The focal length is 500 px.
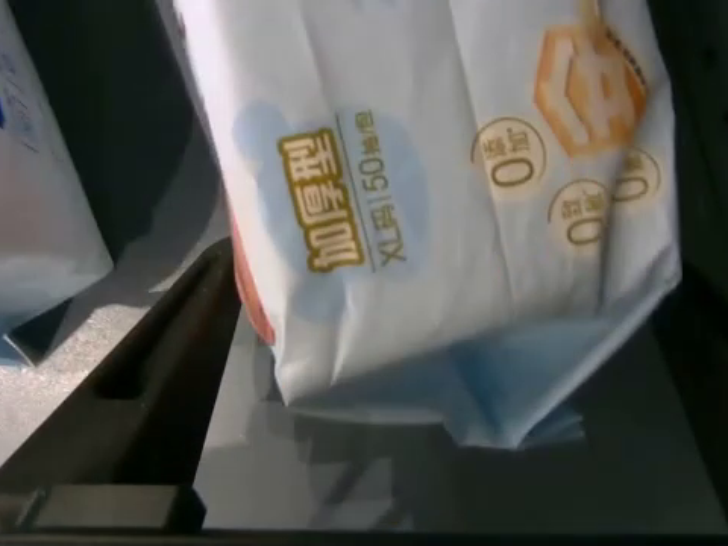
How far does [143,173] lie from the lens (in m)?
0.151

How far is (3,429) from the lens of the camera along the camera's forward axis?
15.5 centimetres

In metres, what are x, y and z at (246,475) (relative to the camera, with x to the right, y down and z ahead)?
(-0.037, 0.063, 0.159)

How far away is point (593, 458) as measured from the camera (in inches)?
7.07

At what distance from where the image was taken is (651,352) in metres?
0.181

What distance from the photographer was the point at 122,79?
0.150 m

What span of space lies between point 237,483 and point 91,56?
0.134 meters

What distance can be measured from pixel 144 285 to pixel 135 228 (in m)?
0.017

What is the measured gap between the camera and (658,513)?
7.31 inches

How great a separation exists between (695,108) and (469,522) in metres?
0.158

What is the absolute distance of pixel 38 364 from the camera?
0.155 meters

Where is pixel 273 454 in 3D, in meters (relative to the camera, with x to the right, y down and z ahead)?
(-0.028, 0.057, 0.160)

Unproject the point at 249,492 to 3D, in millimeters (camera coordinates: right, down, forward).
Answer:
(-36, 69, 159)

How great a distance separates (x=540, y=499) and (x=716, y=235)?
0.111 m

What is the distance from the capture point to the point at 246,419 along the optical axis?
0.159 metres

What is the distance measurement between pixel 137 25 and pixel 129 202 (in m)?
0.051

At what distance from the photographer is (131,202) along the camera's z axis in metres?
0.151

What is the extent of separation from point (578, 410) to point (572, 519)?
0.133ft
